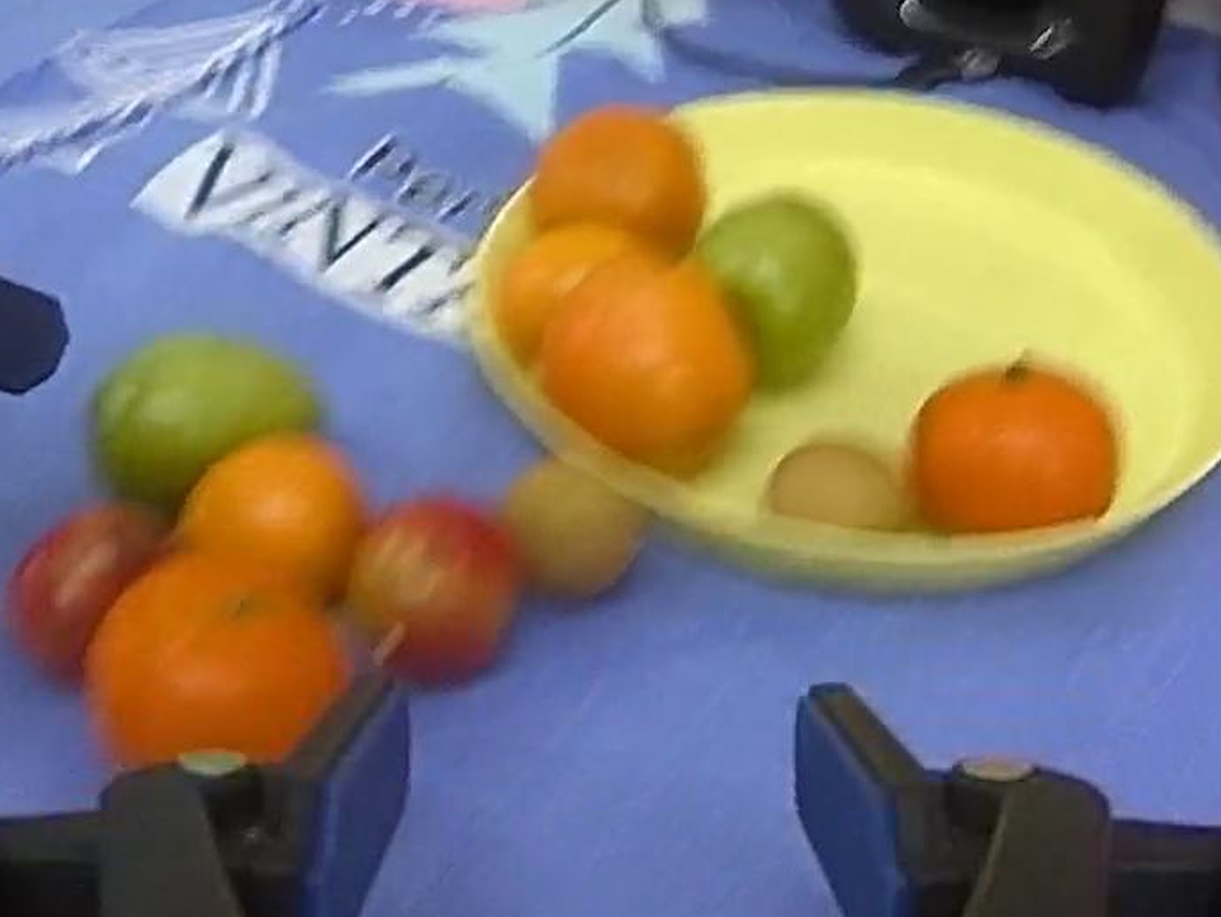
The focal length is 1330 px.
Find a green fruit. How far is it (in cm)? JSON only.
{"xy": [191, 396], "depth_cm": 24.2}
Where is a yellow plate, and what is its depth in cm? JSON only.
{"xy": [1002, 235], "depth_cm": 34.8}
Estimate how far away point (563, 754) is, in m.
0.210
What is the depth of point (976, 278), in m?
0.329
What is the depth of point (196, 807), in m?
0.088
